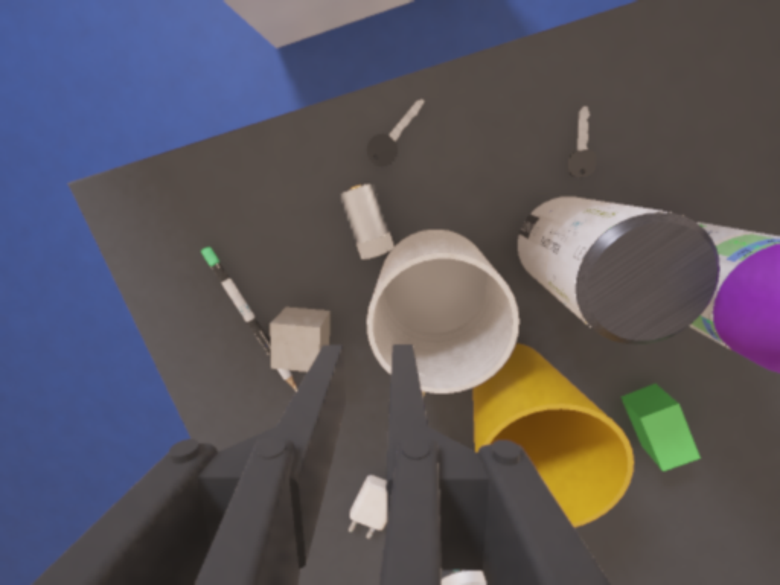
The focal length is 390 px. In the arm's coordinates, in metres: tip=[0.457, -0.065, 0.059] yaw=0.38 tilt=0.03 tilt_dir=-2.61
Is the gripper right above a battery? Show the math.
Battery: at (366, 221)
Spot straight below the gripper: (390, 278)
Gap right in the image ≈ -0.020 m
Gap up in the image ≈ 0.024 m
Image right, in the arm's axes = (cos(yaw), sin(yaw)) = (cos(0.38), sin(0.38)) = (0.929, 0.371)
Image up, in the arm's axes = (-sin(yaw), cos(yaw)) = (-0.371, 0.929)
Move = gap right × image right + gap up × image up = -0.020 × (0.929, 0.371) + 0.024 × (-0.371, 0.929) = (-0.027, 0.015) m
New position = tip + move = (0.457, -0.065) + (-0.027, 0.015) = (0.430, -0.050) m
Length of the move = √((-0.027)² + 0.015²) = 0.031 m
Lined up (within 0.02 m)? 0.031 ≥ 0.02, so no
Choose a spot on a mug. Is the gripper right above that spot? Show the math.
Mug: at (442, 311)
Spot straight below the gripper: (390, 278)
Gap right in the image ≈ 0.037 m
Gap up in the image ≈ -0.051 m
Image right, in the arm's axes = (cos(yaw), sin(yaw)) = (cos(0.38), sin(0.38)) = (0.929, 0.371)
Image up, in the arm's axes = (-sin(yaw), cos(yaw)) = (-0.371, 0.929)
Move = gap right × image right + gap up × image up = 0.037 × (0.929, 0.371) + (-0.051) × (-0.371, 0.929) = (0.053, -0.034) m
New position = tip + move = (0.457, -0.065) + (0.053, -0.034) = (0.510, -0.099) m
Length of the move = √(0.053² + (-0.034)²) = 0.063 m
Lined up (within 0.02 m)? 0.063 ≥ 0.02, so no
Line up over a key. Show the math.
Key: at (389, 142)
Spot straight below the gripper: (390, 278)
Gap right in the image ≈ -0.004 m
Gap up in the image ≈ 0.078 m
Image right, in the arm's axes = (cos(yaw), sin(yaw)) = (cos(0.38), sin(0.38)) = (0.929, 0.371)
Image up, in the arm's axes = (-sin(yaw), cos(yaw)) = (-0.371, 0.929)
Move = gap right × image right + gap up × image up = -0.004 × (0.929, 0.371) + 0.078 × (-0.371, 0.929) = (-0.033, 0.071) m
New position = tip + move = (0.457, -0.065) + (-0.033, 0.071) = (0.424, 0.006) m
Length of the move = √((-0.033)² + 0.071²) = 0.078 m
Already lined up (within 0.02 m)? 0.078 ≥ 0.02, so no
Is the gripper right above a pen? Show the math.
Pen: at (242, 308)
Spot straight below the gripper: (390, 278)
Gap right in the image ≈ -0.128 m
Gap up in the image ≈ -0.048 m
Image right, in the arm's axes = (cos(yaw), sin(yaw)) = (cos(0.38), sin(0.38)) = (0.929, 0.371)
Image up, in the arm's axes = (-sin(yaw), cos(yaw)) = (-0.371, 0.929)
Move = gap right × image right + gap up × image up = -0.128 × (0.929, 0.371) + (-0.048) × (-0.371, 0.929) = (-0.101, -0.092) m
New position = tip + move = (0.457, -0.065) + (-0.101, -0.092) = (0.356, -0.157) m
Length of the move = √((-0.101)² + (-0.092)²) = 0.137 m
Lined up (within 0.02 m)? 0.137 ≥ 0.02, so no
